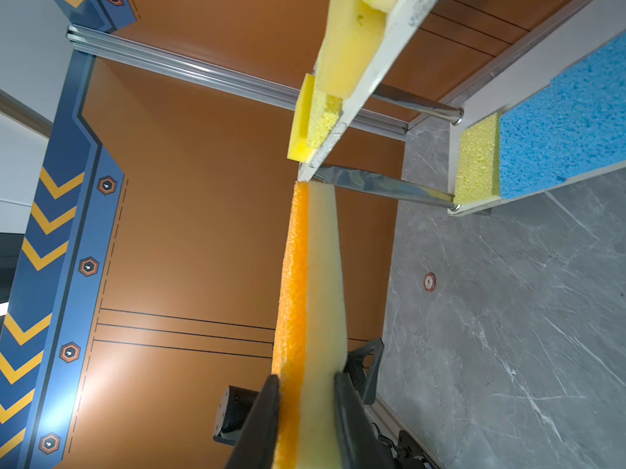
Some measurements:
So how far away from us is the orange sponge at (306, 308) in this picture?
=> It's 10.5 cm away.
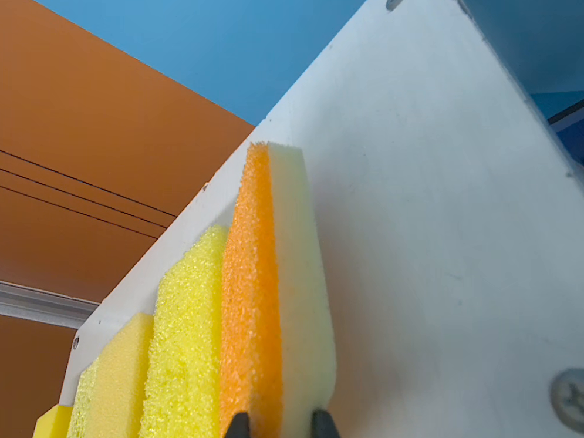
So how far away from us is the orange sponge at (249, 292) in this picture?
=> It's 11.2 cm away.
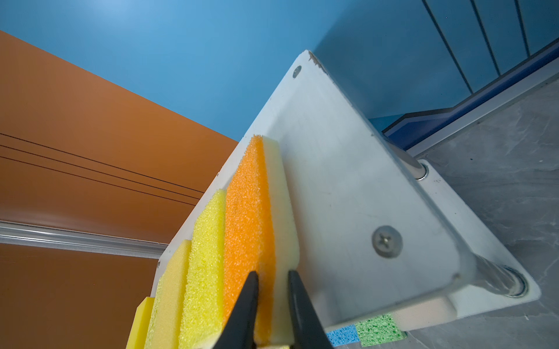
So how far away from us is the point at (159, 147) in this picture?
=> It's 39.3 cm away.
